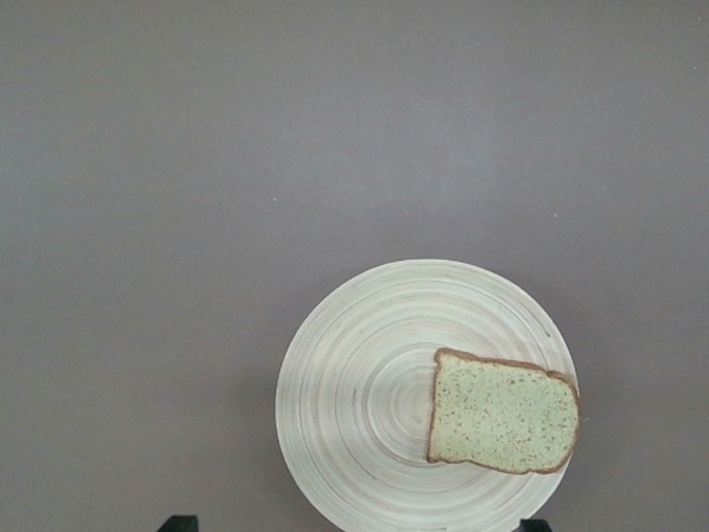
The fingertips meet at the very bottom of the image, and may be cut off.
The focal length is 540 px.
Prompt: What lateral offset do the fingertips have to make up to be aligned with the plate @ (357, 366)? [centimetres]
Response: left 2.8

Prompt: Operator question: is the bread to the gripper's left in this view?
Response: no

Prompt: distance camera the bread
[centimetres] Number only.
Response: 51.8

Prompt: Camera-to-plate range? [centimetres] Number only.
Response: 54.7

